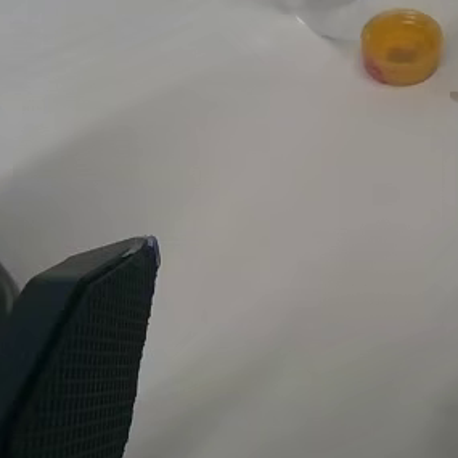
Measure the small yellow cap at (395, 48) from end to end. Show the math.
Actual span ≈ 2.8 cm
Edge pixels: (362, 48), (441, 48)
Span in the image = 441 − 362 = 79 px
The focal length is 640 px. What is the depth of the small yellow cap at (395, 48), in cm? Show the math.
Depth = focal length × actual span / span in the image = 640 × 2.8 / 79 = 22.7 cm
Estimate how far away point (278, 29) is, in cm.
25.1
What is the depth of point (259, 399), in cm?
14.1
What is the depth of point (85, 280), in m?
0.077
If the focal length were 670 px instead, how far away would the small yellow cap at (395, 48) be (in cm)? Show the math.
Depth = focal length × actual span / span in the image = 670 × 2.8 / 79 = 23.7 cm
